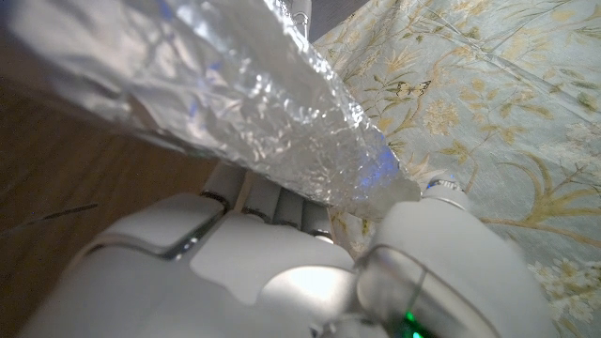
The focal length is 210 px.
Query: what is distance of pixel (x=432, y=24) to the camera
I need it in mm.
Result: 627 mm.
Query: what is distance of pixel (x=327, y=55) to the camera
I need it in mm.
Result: 981 mm.
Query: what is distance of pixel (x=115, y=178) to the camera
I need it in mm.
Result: 135 mm.
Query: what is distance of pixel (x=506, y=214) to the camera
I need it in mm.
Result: 359 mm.
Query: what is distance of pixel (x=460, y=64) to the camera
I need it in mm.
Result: 518 mm.
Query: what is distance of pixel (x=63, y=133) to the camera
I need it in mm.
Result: 121 mm.
